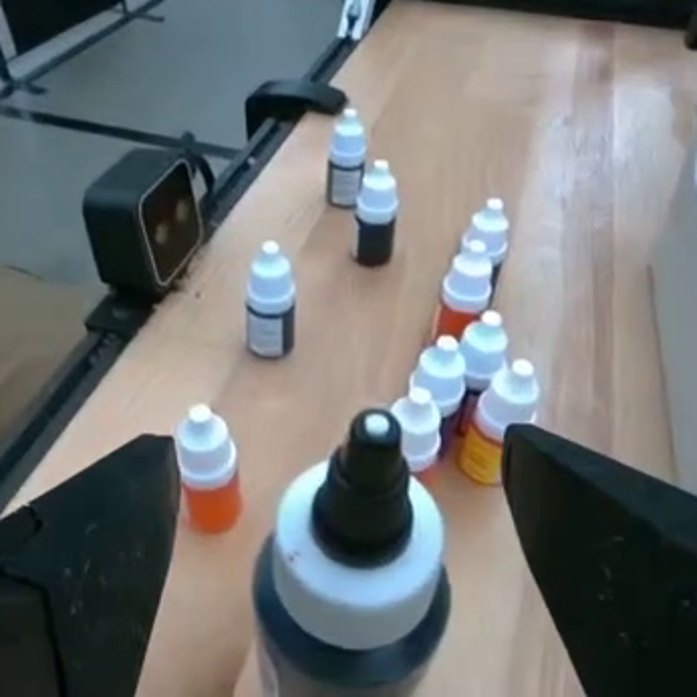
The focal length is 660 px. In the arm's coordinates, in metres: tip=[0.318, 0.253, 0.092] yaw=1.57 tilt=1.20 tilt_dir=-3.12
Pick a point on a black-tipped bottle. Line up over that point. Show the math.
Black-tipped bottle: at (351, 599)
Where the gripper would land: (339, 677)
Error right in the picture ≈ -0.001 m
Error up in the picture ≈ -0.024 m (as if seen from straight overhead; perspective puts the point's pixel above the landing spot)
Picture right, in the arm's axes = (cos(yaw), sin(yaw)) = (cos(1.57), sin(1.57)) = (0.001, 1.000)
Picture up, in the arm's axes = (-sin(yaw), cos(yaw)) = (-1.000, 0.001)
Move = error right × picture right + error up × picture up = -0.001 × (0.001, 1.000) + (-0.024) × (-1.000, 0.001) = (0.024, -0.001) m
Goal = tip + move = (0.318, 0.253) + (0.024, -0.001) = (0.342, 0.252) m
Distance to move = √(0.024² + (-0.001)²) = 0.024 m
Lined up before moving (within 0.02 m)? 0.024 ≥ 0.02, so no
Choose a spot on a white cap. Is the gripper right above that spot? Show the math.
White cap: at (204, 444)
Where the gripper would land: (339, 677)
Error right in the picture ≈ -0.035 m
Error up in the picture ≈ 0.045 m
Picture right, in the arm's axes = (cos(yaw), sin(yaw)) = (cos(1.57), sin(1.57)) = (0.001, 1.000)
Picture up, in the arm's axes = (-sin(yaw), cos(yaw)) = (-1.000, 0.001)
Move = error right × picture right + error up × picture up = -0.035 × (0.001, 1.000) + 0.045 × (-1.000, 0.001) = (-0.045, -0.035) m
Goal = tip + move = (0.318, 0.253) + (-0.045, -0.035) = (0.273, 0.218) m
Distance to move = √((-0.045)² + (-0.035)²) = 0.057 m
Lined up (within 0.02 m)? 0.057 ≥ 0.02, so no
